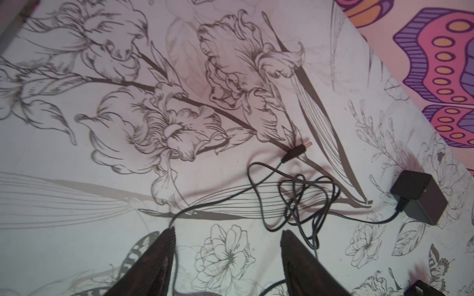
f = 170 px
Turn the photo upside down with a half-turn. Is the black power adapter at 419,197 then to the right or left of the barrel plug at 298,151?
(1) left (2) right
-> (1) left
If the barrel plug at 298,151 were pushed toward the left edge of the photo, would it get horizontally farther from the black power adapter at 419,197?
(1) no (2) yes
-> (2) yes
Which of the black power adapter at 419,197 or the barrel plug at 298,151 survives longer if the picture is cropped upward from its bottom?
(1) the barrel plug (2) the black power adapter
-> (1) the barrel plug
